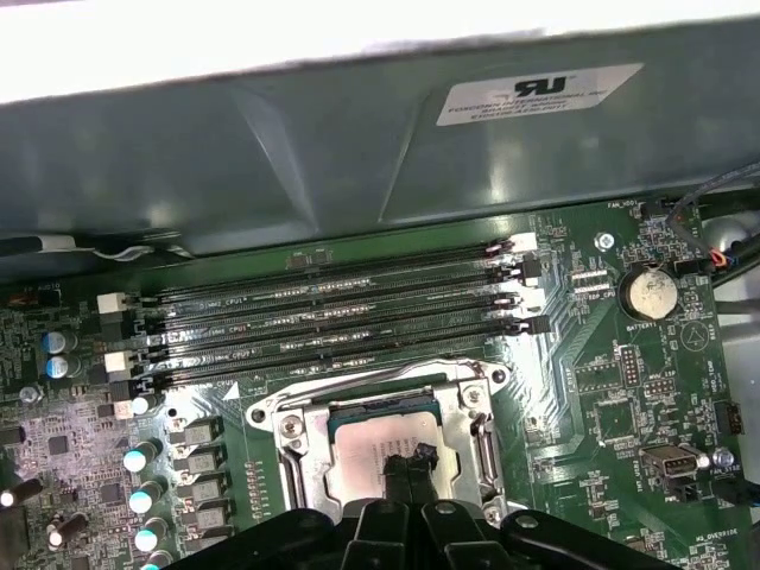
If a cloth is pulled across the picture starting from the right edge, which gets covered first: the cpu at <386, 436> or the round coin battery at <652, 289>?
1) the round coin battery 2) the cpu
1

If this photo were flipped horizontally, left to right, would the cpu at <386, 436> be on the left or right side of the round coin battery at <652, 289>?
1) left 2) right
2

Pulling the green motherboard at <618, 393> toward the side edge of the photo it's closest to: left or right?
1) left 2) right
2

